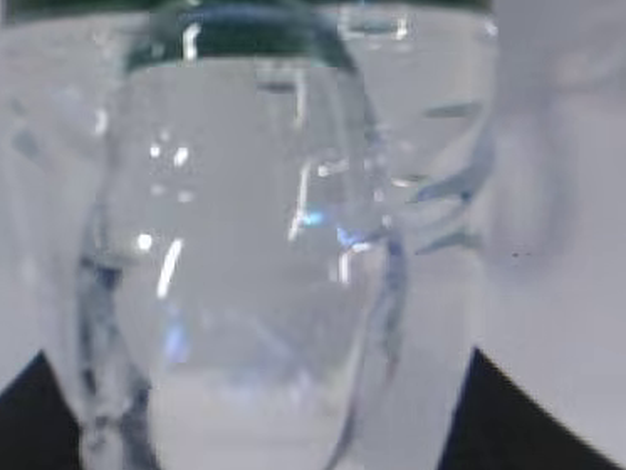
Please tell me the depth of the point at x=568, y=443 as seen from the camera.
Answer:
About 8.3 centimetres.
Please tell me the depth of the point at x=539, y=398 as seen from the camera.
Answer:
About 19.7 centimetres.
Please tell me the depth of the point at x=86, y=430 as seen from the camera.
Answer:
About 8.8 centimetres.
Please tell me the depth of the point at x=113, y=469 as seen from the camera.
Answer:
About 8.7 centimetres.
